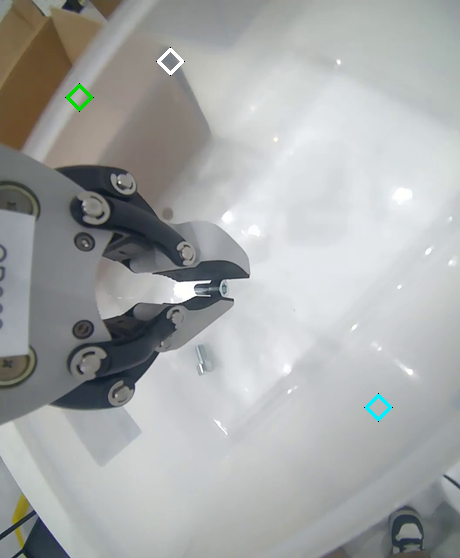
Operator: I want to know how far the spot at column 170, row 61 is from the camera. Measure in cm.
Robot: 10.9
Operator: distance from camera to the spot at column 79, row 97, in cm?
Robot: 9.3
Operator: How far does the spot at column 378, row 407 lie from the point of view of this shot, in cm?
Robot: 12.8
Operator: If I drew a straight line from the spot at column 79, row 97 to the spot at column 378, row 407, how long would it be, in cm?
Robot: 24.3
